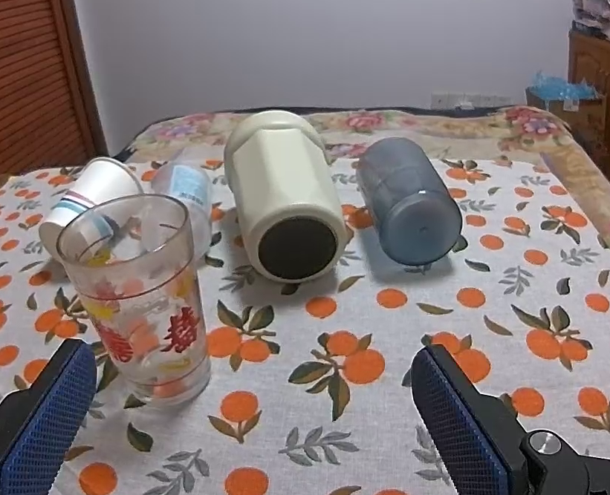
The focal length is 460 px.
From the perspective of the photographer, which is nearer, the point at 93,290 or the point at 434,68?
the point at 93,290

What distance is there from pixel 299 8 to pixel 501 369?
2101 millimetres

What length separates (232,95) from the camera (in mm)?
2239

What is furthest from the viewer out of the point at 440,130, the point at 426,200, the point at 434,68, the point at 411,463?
the point at 434,68

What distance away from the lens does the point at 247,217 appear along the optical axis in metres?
0.300

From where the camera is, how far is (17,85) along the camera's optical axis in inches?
38.15

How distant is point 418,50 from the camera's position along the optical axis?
6.687ft

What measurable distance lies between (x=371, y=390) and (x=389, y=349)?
0.034m

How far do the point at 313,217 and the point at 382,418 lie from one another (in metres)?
0.132

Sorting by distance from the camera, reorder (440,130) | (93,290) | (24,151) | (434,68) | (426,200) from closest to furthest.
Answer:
(93,290) < (426,200) < (24,151) < (440,130) < (434,68)

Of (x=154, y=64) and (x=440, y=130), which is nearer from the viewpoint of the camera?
(x=440, y=130)

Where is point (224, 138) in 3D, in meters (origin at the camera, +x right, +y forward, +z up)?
(-0.232, 1.295, 0.319)

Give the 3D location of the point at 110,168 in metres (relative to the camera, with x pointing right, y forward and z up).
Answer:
(-0.168, 0.367, 0.068)

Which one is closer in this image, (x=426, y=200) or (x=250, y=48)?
(x=426, y=200)

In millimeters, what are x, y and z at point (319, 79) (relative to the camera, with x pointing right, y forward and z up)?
(82, 2163, 833)

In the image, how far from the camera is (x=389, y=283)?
1.054 feet

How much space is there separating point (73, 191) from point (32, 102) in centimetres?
94.4

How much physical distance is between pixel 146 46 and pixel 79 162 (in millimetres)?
1132

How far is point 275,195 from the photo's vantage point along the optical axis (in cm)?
29.5

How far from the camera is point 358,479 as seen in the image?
7.79 inches

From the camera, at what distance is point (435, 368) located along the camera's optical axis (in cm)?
10.6

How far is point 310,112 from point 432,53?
94.5cm

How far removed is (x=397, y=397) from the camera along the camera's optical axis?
0.238 meters
